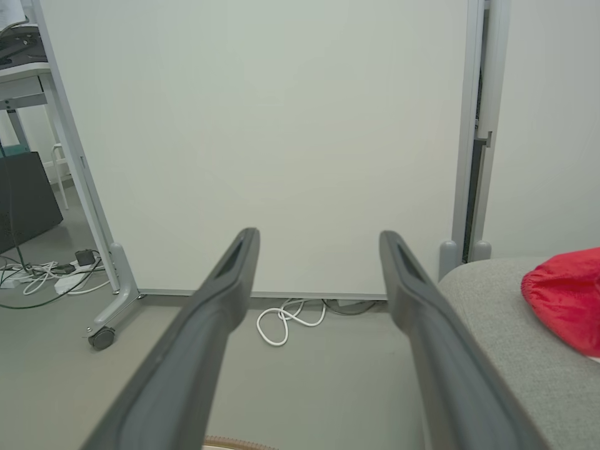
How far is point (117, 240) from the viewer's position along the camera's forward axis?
3.115 feet

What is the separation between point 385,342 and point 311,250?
305 mm

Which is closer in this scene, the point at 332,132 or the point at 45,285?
the point at 332,132

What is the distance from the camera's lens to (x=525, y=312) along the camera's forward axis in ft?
1.052

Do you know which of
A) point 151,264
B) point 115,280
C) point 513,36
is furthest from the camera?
point 115,280

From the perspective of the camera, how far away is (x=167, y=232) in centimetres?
89.6

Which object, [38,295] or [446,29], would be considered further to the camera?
[38,295]

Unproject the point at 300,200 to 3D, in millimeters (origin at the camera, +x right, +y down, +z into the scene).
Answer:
(-1, -61, 770)

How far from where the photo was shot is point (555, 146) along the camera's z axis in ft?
1.942

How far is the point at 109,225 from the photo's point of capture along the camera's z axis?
93.3 centimetres

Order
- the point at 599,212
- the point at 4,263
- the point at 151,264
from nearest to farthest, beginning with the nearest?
the point at 599,212
the point at 151,264
the point at 4,263

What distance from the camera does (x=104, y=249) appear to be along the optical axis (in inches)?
43.47

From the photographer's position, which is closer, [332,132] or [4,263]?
[332,132]

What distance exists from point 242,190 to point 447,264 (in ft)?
1.819

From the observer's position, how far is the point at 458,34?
1.841 feet

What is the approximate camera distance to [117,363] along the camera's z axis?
82.0 cm

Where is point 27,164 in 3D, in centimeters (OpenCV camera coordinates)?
(-155.8, -34.8, 178.6)

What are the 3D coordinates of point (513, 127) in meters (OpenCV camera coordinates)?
(0.444, -0.205, 0.599)

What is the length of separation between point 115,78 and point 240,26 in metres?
0.342

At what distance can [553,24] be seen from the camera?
1.682ft

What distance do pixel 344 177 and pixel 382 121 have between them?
15.2 centimetres

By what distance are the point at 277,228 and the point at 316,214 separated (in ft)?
0.373

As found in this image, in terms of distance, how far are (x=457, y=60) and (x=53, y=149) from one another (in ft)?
8.793
